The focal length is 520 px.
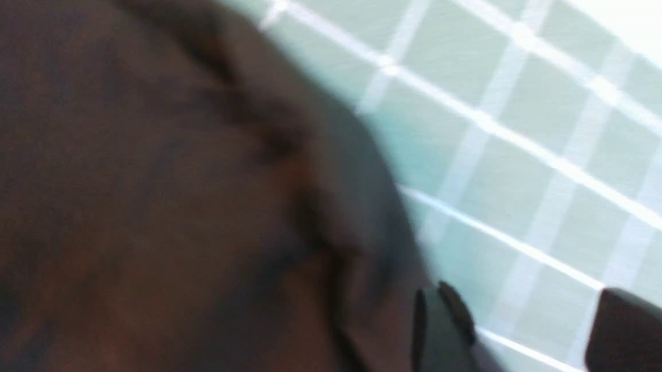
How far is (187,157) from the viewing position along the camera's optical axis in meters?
0.182

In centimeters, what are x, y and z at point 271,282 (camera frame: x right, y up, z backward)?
(-2.2, -3.6, -19.4)

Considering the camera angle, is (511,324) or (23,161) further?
(511,324)

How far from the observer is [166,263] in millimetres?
180

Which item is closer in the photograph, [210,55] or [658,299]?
[210,55]

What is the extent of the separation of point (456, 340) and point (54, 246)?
0.137m

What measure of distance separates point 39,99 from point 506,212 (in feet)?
0.606

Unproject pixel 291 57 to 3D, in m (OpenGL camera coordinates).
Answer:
(-0.015, 0.048, -0.193)

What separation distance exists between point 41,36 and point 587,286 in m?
0.244

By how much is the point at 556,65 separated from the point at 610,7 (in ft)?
0.132

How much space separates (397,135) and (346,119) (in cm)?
2.4

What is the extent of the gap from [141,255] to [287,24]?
0.099 metres

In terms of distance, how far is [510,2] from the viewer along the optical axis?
0.223 m

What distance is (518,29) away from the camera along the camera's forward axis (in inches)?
8.85

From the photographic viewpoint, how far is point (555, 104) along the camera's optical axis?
0.234m

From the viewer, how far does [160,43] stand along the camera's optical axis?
0.580ft

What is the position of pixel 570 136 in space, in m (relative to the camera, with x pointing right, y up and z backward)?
(0.108, 0.022, -0.238)

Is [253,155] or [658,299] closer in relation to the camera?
[253,155]

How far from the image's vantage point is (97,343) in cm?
17.5

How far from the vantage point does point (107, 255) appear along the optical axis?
175mm

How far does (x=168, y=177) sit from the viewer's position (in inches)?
7.10
